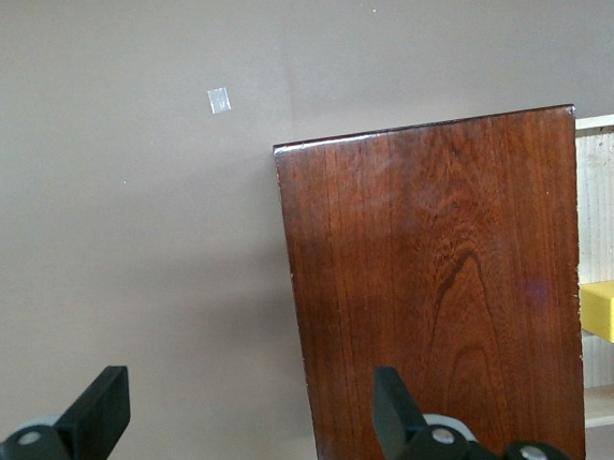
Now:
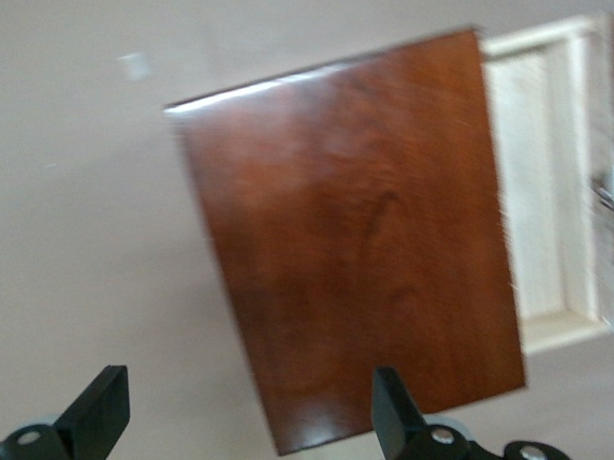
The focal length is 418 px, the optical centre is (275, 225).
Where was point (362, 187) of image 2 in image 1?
[443, 242]
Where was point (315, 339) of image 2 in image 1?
hidden
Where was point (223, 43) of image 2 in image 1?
[304, 88]
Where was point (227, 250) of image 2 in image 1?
[306, 288]
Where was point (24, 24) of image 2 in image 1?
[124, 51]
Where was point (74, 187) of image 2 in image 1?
[144, 205]
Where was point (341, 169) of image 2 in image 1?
[426, 224]
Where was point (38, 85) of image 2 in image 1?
[126, 107]
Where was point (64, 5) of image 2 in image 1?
[163, 39]
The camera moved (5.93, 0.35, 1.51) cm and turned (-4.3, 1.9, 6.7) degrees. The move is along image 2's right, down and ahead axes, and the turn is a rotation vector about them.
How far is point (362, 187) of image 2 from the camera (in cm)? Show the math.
Match in image 1: (443, 242)
Lens distortion: small
With the camera's turn undone = (443, 242) rotated by (4.3, -1.9, -6.7) degrees = (426, 192)
Disparity in x = 426 − 362 = 64 px
Pixels from centre = 426 − 275 = 151 px
Depth = (focal length × move right − pixels from centre × move ahead) / disparity = (418 × 5.93 − 151 × 1.51) / 64 = (2478.74 − 228.01) / 64 = 2250.73 / 64 = 35.2 cm
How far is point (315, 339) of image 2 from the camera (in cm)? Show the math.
Match in image 1: hidden, so can't triangulate
Estimated depth ≈ 37.2 cm
